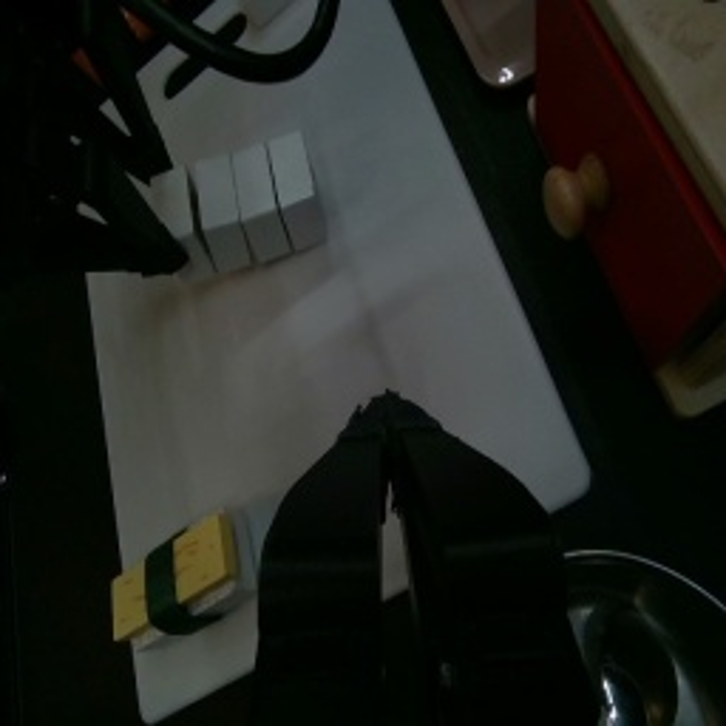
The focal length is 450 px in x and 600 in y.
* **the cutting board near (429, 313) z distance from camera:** 25.4 cm.
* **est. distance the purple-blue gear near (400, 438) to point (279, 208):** No purple-blue gear in this image.
